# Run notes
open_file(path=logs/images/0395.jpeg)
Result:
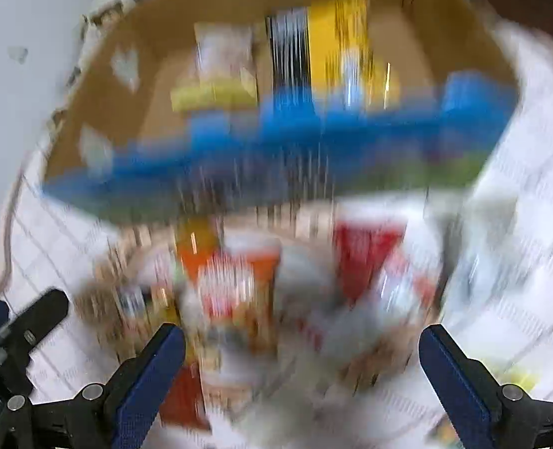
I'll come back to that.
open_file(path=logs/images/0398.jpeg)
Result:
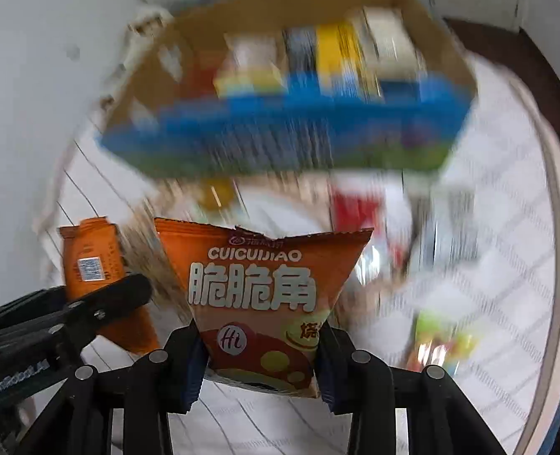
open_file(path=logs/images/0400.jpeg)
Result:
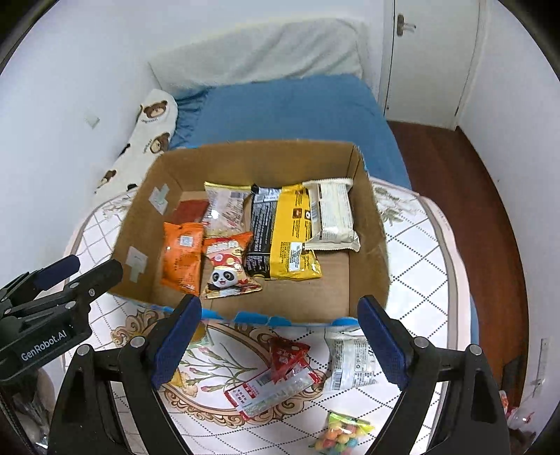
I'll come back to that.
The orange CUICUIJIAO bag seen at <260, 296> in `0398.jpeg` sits 85 mm from the camera.
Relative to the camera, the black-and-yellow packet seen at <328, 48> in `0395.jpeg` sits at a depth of 237 mm.
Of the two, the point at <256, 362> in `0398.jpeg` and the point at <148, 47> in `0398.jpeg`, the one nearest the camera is the point at <256, 362> in `0398.jpeg`.
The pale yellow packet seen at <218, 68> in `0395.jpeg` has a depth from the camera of 273 mm.
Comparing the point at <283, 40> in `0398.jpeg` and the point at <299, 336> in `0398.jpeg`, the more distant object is the point at <283, 40> in `0398.jpeg`.
